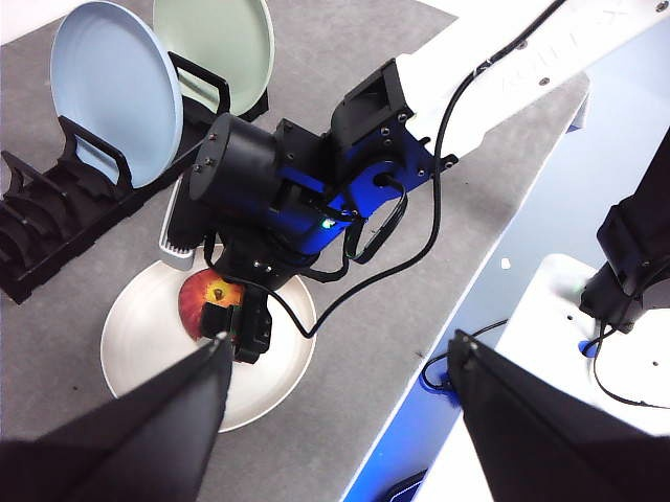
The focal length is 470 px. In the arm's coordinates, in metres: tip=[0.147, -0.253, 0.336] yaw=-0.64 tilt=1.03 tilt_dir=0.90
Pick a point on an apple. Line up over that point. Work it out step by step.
Apple: at (203, 288)
Going straight down, the gripper lands: below the picture
Gap right in the picture ≈ -0.114 m
Gap up in the picture ≈ 0.183 m
Picture right, in the arm's axes = (cos(yaw), sin(yaw)) = (cos(-0.64), sin(-0.64)) = (0.802, -0.597)
Picture up, in the arm's axes = (-sin(yaw), cos(yaw)) = (0.597, 0.802)
Move = gap right × picture right + gap up × picture up = -0.114 × (0.802, -0.597) + 0.183 × (0.597, 0.802) = (0.018, 0.215) m
Goal = tip + move = (0.147, -0.253) + (0.018, 0.215) = (0.165, -0.038) m
Length of the move = √(0.018² + 0.215²) = 0.216 m
Already lined up (within 0.02 m)? 0.216 ≥ 0.02, so no
